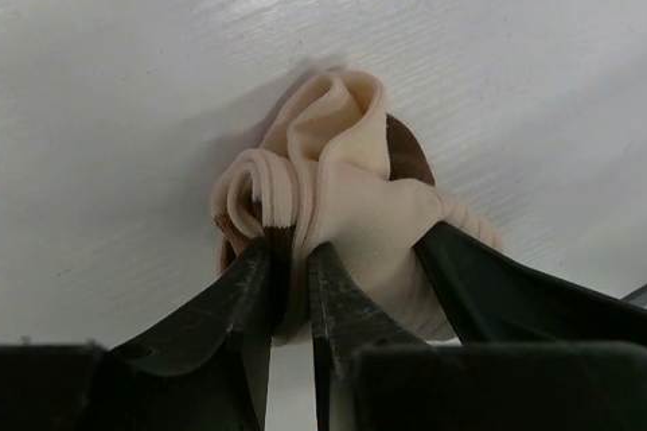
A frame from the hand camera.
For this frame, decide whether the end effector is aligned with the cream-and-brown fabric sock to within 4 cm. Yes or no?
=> yes
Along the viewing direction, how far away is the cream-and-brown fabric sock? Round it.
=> around 14 cm
